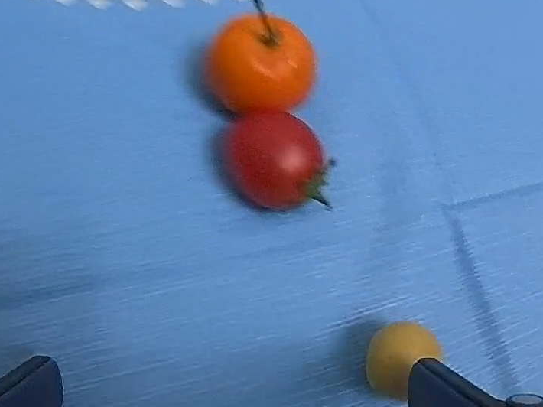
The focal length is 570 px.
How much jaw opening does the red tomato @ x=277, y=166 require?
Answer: roughly 3.2 centimeters
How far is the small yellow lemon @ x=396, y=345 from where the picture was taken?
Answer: roughly 16.2 centimeters
